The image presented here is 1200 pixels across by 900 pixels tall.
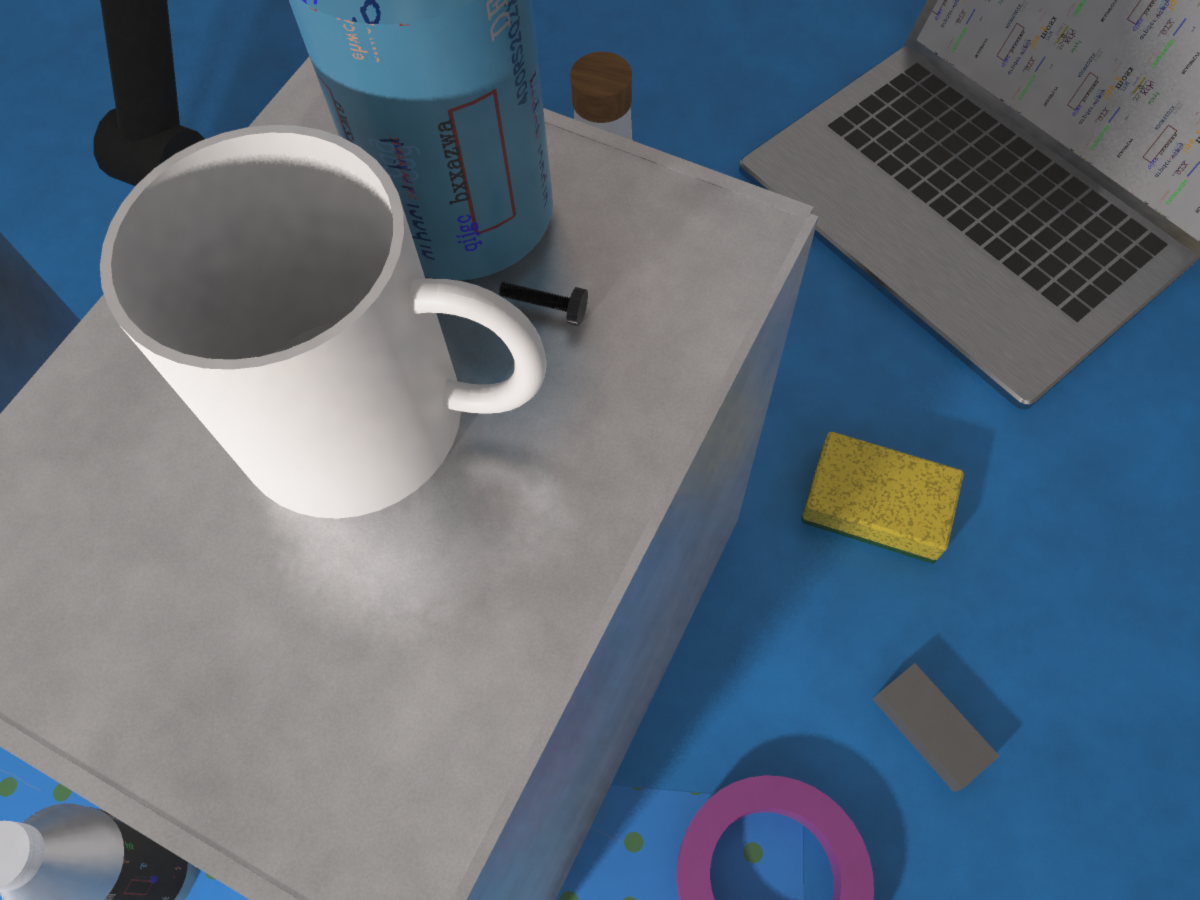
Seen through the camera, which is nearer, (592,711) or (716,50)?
(592,711)

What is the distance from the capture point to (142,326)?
27.8 cm

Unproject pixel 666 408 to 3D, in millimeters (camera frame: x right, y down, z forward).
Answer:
(24, -15, 360)

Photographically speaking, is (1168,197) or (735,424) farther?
(1168,197)

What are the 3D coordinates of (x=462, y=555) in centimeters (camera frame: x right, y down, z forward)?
(-4.7, 3.6, 33.7)

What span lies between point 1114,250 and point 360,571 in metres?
0.684

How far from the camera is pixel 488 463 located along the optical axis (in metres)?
0.352

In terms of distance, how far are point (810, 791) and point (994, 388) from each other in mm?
334

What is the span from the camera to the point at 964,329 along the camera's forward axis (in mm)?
744

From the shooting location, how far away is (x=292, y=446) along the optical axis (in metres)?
0.293

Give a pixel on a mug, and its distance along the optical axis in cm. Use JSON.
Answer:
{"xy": [280, 279], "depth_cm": 34.5}

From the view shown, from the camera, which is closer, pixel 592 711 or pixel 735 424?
pixel 592 711

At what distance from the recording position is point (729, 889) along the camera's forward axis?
590 millimetres

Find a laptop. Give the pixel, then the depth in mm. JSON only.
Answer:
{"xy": [1011, 176], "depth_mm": 806}

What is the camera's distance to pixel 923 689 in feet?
2.034

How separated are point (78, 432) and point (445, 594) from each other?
0.154m

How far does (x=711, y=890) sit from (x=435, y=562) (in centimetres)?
34.0

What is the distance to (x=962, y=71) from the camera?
2.777 feet

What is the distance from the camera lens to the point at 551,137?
1.374 feet
